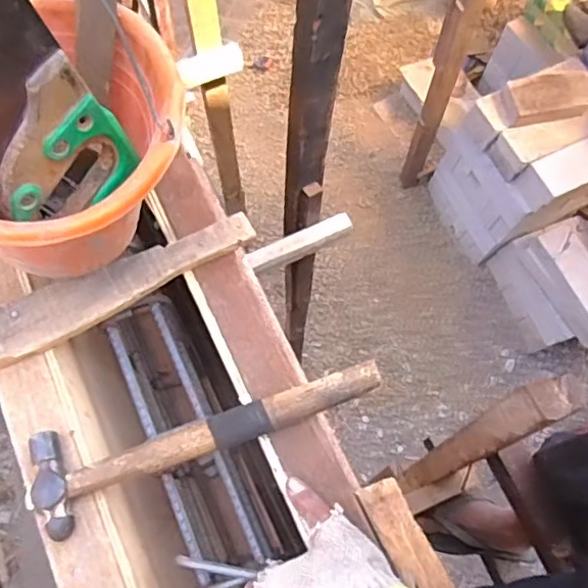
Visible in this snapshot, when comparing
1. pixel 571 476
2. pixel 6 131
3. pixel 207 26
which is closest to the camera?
pixel 6 131

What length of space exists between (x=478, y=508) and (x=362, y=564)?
2.546 ft

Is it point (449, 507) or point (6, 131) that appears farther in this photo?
point (449, 507)

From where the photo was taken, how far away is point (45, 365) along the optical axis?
1.931 feet

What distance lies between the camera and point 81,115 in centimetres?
44.1

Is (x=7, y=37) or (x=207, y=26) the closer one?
(x=7, y=37)

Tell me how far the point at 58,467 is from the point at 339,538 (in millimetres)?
260

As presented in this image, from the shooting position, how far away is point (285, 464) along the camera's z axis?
0.550 meters

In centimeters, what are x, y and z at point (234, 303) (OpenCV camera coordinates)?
(-6.1, 1.0, 59.7)

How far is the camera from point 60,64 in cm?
41.0

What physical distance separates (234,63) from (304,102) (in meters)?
0.597

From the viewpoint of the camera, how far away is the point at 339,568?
0.480m

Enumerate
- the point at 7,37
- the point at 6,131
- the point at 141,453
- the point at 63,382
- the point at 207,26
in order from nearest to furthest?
the point at 7,37 → the point at 6,131 → the point at 141,453 → the point at 63,382 → the point at 207,26

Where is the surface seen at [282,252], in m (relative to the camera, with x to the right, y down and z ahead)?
(-0.027, -0.092, 1.316)

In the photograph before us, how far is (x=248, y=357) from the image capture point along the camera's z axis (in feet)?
1.898

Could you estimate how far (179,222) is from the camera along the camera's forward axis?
0.631 m

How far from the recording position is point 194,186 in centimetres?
64.1

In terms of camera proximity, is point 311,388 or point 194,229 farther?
point 194,229

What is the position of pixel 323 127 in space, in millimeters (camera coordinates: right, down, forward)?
(53, -306, 1081)

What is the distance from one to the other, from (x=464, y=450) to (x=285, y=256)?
0.595 metres

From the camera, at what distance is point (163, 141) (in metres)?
0.457

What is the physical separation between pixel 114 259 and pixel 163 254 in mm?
49

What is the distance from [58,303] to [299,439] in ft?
0.896
